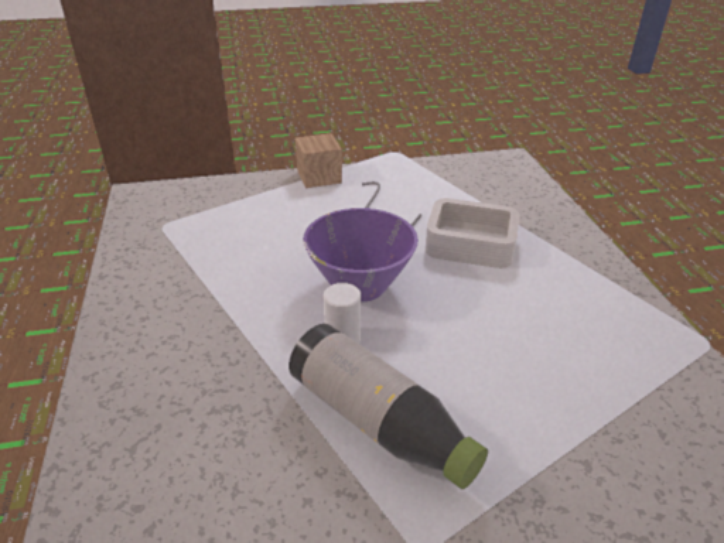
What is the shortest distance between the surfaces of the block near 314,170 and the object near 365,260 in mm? 142 mm
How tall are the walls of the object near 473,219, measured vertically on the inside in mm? 21 mm
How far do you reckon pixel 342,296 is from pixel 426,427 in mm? 133 mm
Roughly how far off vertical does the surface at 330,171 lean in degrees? 0°
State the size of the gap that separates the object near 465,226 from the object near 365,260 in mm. 40 mm
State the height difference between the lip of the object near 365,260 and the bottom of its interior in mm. 46 mm
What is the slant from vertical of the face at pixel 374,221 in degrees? 23°
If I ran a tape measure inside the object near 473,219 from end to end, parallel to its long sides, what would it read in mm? 70 mm
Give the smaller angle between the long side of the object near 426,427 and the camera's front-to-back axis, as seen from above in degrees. 47°
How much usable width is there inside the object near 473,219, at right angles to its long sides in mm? 53 mm
